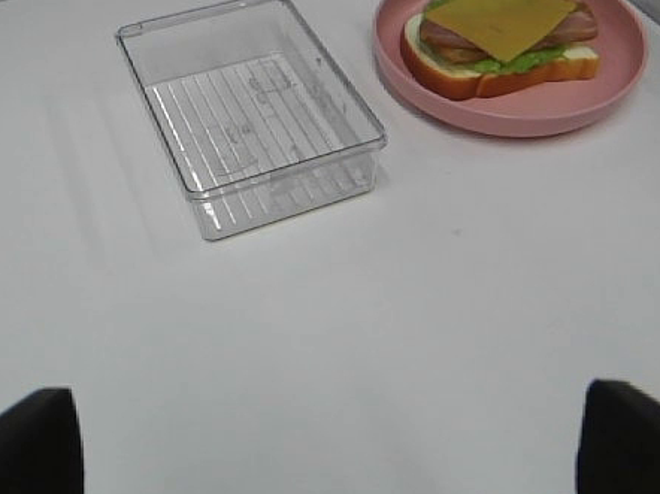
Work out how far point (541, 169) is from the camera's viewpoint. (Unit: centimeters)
51.5 cm
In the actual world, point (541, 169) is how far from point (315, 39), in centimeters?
18.5 cm
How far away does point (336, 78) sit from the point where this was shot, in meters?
0.512 m
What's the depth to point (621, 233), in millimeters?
477 mm
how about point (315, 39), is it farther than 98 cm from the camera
No
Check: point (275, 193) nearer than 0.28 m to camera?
No
